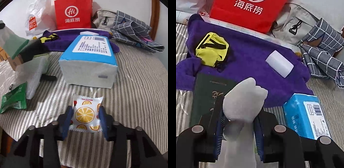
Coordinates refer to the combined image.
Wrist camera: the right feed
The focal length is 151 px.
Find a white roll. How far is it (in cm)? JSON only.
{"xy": [279, 63], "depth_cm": 43.3}
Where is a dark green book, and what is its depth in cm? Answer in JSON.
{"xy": [207, 98], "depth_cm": 23.3}
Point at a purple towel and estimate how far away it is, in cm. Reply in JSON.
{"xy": [252, 59], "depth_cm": 43.5}
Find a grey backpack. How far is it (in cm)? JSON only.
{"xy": [294, 24], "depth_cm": 54.2}
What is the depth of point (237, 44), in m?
0.45
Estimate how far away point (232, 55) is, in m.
0.41
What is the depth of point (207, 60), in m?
0.34
